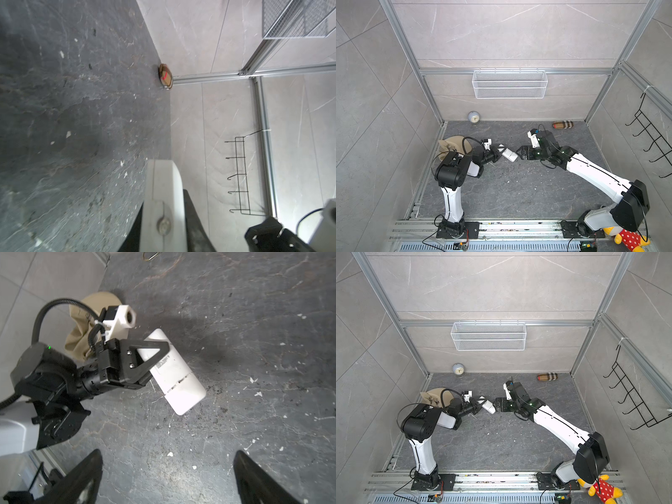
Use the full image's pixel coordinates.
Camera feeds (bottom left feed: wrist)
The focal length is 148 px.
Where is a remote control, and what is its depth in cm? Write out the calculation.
Position in the image: (177, 379)
Opposite edges: (156, 381), (184, 360)
Span in the image = sqrt((184 - 156)**2 + (381 - 360)**2) = 35 px
Physical span ~ 5.3 cm
Depth = focal length * physical span / span in the image = 148 * 5.3 / 35 = 22.4 cm
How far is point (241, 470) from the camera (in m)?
0.084
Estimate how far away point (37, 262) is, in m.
0.482
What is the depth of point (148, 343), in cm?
23.5
